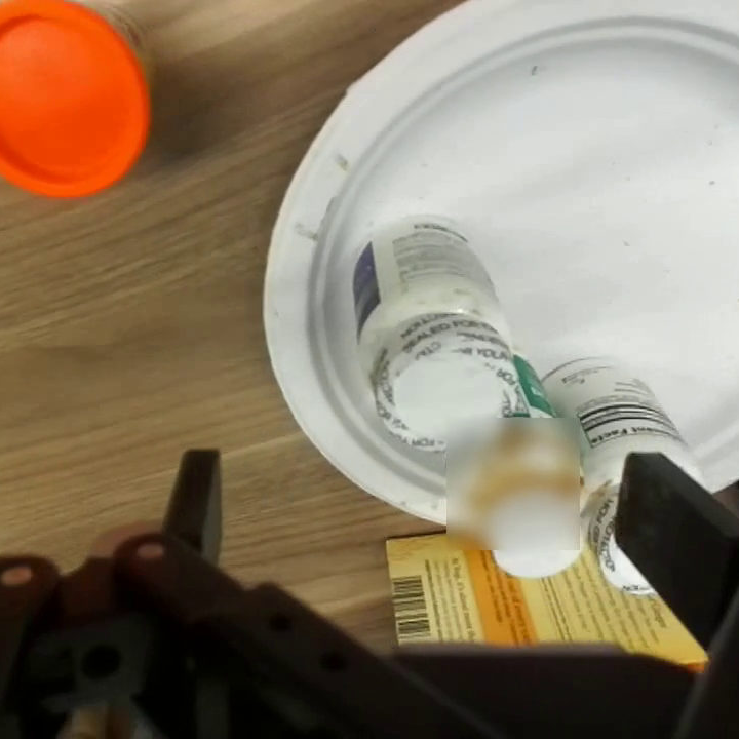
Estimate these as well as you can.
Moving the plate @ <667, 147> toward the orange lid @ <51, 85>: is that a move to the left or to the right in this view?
left
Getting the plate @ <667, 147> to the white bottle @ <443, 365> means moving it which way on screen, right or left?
left
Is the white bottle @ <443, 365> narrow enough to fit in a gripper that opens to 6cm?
yep
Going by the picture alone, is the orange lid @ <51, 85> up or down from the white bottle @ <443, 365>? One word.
up
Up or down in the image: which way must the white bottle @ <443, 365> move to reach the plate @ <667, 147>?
up
